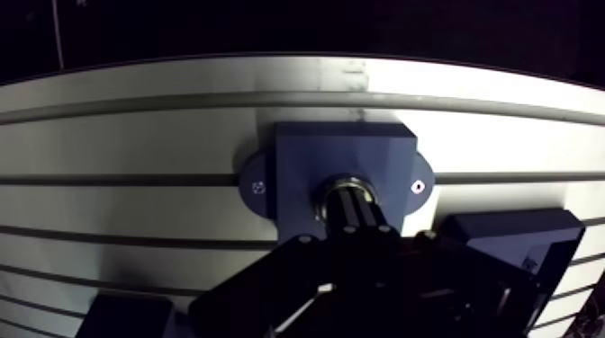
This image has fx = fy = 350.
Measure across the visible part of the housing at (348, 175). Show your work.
Physical size: about 11.5 cm
Opposite edges: (239, 186), (430, 167)
Size in pixels = sqrt((430 - 239)^2 + (186 - 167)^2) = 192 px
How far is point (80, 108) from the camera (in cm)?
19.2
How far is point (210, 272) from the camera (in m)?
0.243
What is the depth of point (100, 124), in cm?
19.1
